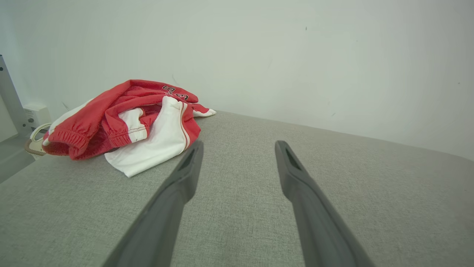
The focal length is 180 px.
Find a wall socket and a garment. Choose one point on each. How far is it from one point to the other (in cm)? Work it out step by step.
Wall socket: at (37, 112), depth: about 65.1 cm
Garment: at (145, 111), depth: about 27.8 cm
Offset across the image: about 61.9 cm
Depth offset = 65.1 - 27.8 = 37.3 cm
Total distance = sqrt(offset across the image^2 + depth offset^2) = sqrt(61.9^2 + 37.3^2) = 72.3 cm
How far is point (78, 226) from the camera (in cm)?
17.2
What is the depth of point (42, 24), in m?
0.564
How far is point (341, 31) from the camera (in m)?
0.509
